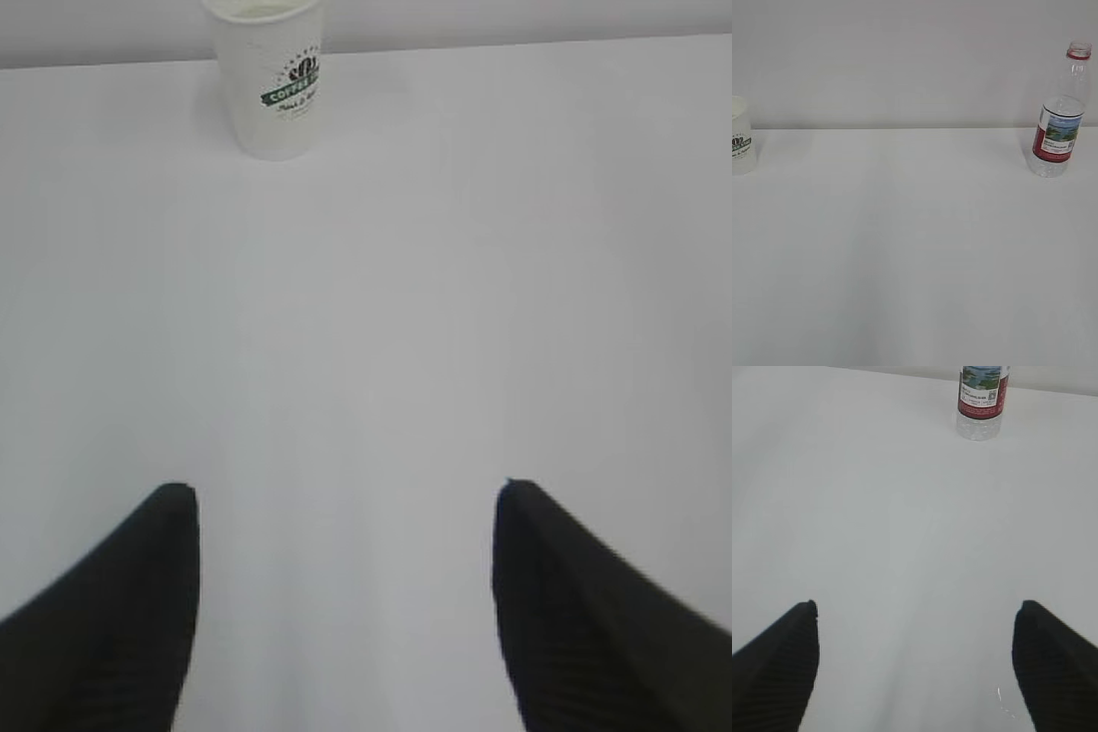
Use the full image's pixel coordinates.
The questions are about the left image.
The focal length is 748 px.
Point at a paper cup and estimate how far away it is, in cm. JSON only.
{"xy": [273, 84], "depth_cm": 49.1}
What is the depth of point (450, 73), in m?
0.62
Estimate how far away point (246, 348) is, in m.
0.44
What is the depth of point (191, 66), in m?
0.63
